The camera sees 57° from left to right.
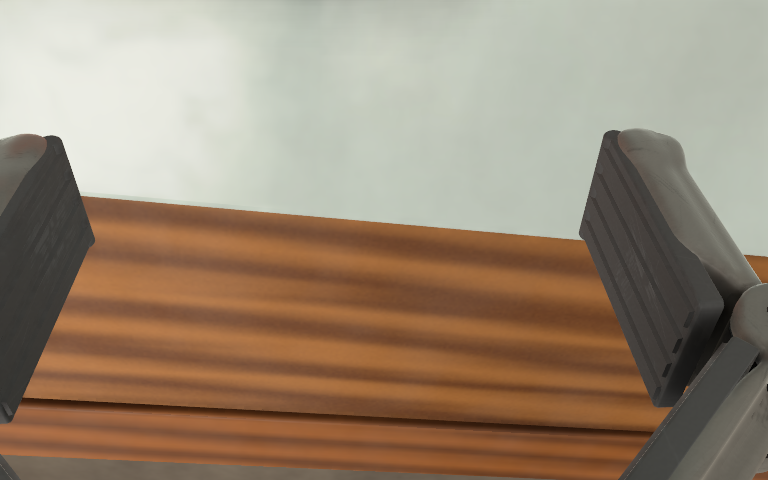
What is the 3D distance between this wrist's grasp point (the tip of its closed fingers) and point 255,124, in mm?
111

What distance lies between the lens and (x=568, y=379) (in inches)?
14.99

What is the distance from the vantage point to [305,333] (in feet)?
1.144

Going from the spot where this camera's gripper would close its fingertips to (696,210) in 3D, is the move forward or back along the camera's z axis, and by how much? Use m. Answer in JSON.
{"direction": "back", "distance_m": 0.025}

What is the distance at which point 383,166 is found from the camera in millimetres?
250

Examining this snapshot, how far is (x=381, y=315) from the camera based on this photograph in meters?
0.342

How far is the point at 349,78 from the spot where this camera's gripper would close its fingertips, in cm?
10.0

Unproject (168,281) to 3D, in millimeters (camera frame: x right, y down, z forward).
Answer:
(-97, 19, 322)

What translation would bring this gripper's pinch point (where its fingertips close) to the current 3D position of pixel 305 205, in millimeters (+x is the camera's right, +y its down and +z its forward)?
(-20, -2, 125)

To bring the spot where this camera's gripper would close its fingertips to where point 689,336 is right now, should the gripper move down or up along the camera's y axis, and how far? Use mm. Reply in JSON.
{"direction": "down", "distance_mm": 24}

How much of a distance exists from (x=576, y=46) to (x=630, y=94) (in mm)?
27

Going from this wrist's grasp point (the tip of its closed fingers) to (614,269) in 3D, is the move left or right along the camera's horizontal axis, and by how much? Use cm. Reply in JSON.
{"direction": "right", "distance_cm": 4.9}

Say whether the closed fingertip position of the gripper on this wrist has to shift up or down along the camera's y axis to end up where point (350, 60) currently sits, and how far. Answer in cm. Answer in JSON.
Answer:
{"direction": "up", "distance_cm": 4.6}

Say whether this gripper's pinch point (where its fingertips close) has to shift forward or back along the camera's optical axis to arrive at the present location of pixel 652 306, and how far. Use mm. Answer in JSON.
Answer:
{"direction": "back", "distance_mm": 26}

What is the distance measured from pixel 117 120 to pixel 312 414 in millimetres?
213

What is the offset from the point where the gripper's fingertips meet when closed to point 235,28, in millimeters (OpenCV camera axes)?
(-36, -53, 79)

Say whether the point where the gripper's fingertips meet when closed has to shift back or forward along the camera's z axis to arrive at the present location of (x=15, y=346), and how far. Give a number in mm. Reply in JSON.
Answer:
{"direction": "back", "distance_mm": 27}

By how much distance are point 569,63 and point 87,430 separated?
0.315 metres

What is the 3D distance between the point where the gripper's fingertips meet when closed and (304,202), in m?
0.126

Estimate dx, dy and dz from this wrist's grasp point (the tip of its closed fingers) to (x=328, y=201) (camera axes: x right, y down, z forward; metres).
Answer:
(-0.012, -0.003, 0.124)
